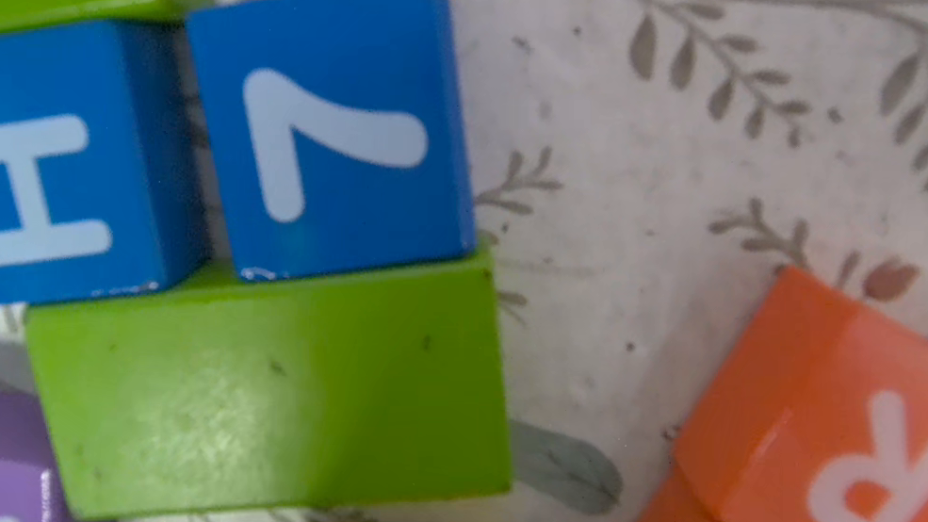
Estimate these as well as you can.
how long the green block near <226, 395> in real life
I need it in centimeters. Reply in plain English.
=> It's about 5.9 cm long.
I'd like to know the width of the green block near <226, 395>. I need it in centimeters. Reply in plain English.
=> roughly 2.8 cm
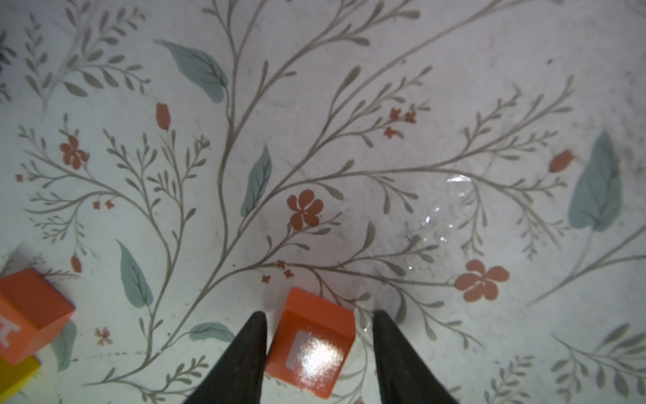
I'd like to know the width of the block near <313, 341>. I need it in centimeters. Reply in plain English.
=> roughly 2.9 cm
